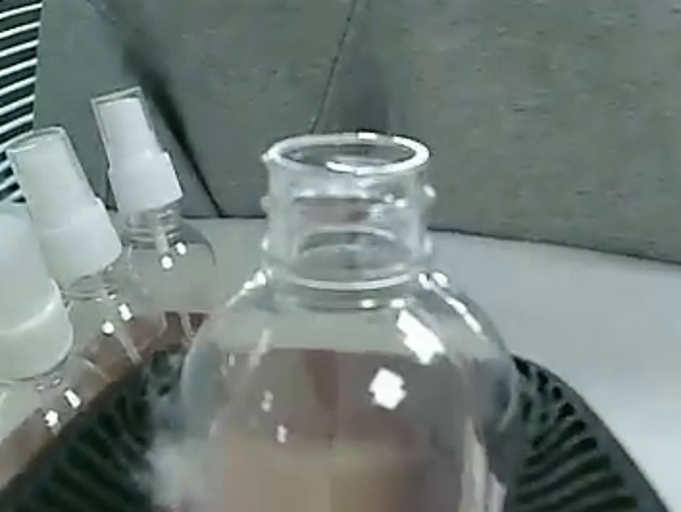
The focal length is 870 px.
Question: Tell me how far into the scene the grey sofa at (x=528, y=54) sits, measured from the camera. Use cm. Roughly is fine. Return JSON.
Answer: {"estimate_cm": 46}

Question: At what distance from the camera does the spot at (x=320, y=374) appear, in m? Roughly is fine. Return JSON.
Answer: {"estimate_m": 0.10}

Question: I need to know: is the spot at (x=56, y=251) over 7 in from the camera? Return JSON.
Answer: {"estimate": true}

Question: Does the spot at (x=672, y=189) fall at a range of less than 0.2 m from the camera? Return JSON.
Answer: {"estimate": false}

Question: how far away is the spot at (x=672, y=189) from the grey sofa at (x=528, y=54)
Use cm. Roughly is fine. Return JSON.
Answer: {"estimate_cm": 11}

